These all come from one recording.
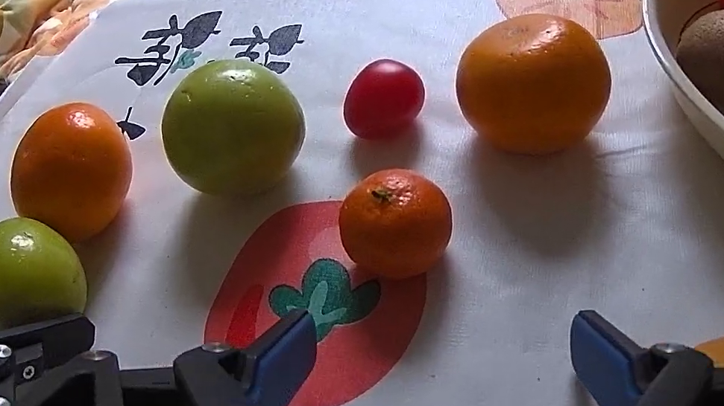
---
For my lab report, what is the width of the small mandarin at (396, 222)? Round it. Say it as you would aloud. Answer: Four centimetres.
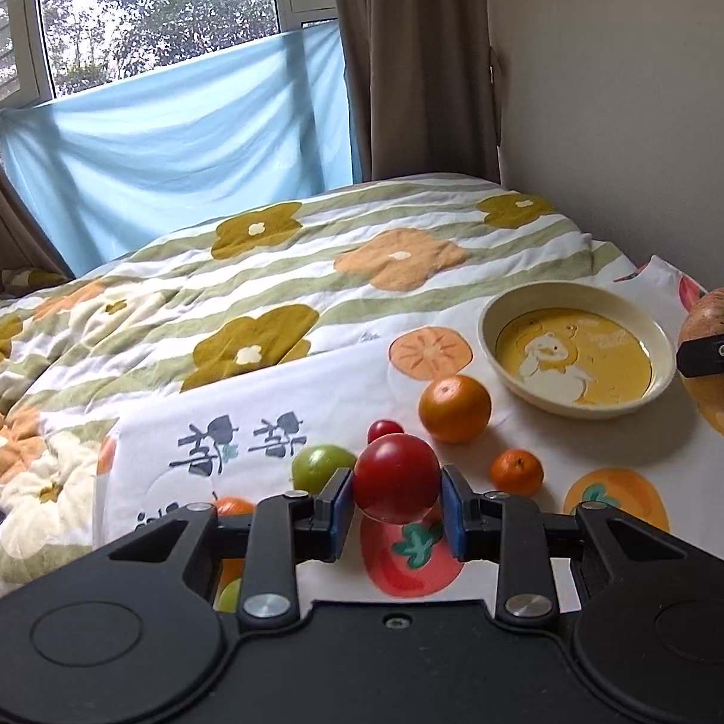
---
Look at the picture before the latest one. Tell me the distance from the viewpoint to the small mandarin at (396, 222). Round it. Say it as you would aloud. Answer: Seventeen centimetres.
